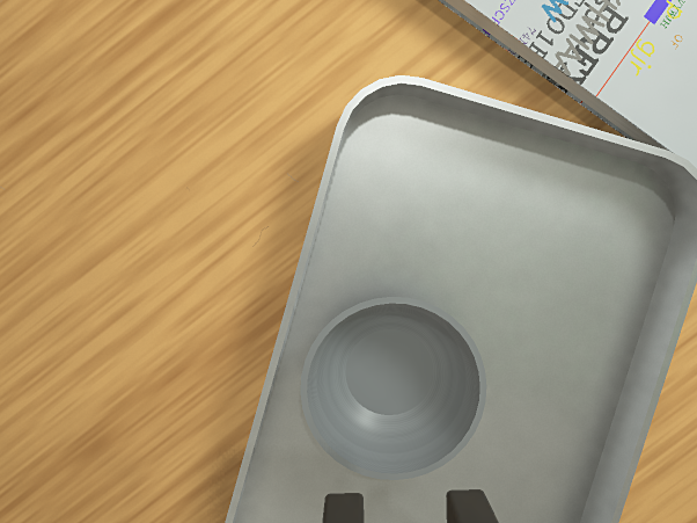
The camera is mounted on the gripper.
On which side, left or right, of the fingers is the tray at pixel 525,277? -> Pretty sure it's right.
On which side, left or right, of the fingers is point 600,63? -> Pretty sure it's right.
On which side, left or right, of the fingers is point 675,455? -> Pretty sure it's right.
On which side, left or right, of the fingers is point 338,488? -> Pretty sure it's left.
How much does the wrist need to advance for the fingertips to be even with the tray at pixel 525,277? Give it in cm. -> 14.9 centimeters from the fingertips.
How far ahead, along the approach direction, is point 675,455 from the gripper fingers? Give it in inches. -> Point 675,455 is 6.2 inches ahead.
